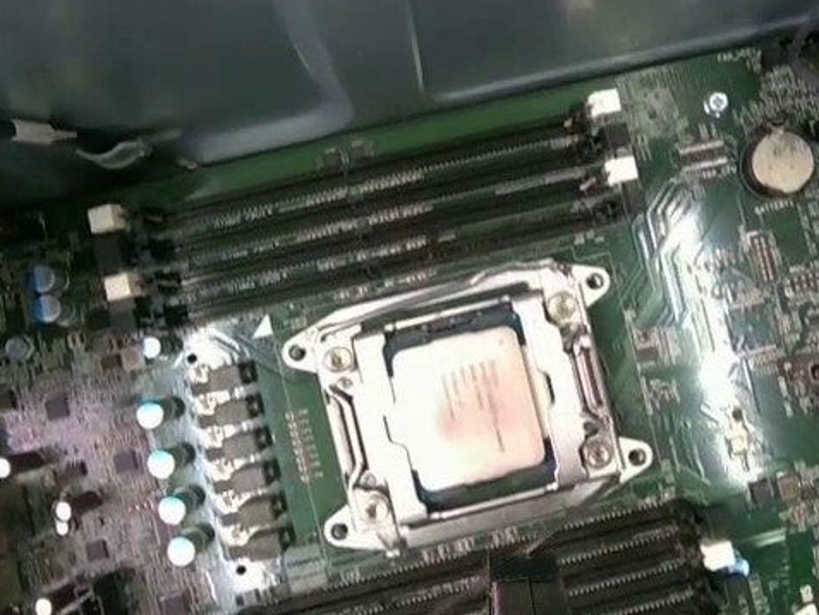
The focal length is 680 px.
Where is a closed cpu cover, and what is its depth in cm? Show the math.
Position in the image: (577, 368)
Endpoints: (334, 439), (602, 370)
Span in the image = √((602 − 334)² + (439 − 370)²) = 277 px
Real span ≈ 8.3 cm
Depth = focal length × real span / span in the image = 680 × 8.3 / 277 = 20.4 cm
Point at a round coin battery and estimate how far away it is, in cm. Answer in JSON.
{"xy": [780, 162], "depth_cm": 21.1}
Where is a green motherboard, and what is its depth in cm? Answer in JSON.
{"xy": [749, 344], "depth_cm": 21.5}
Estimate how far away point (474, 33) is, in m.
0.171
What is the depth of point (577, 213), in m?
0.210
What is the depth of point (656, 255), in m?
0.215
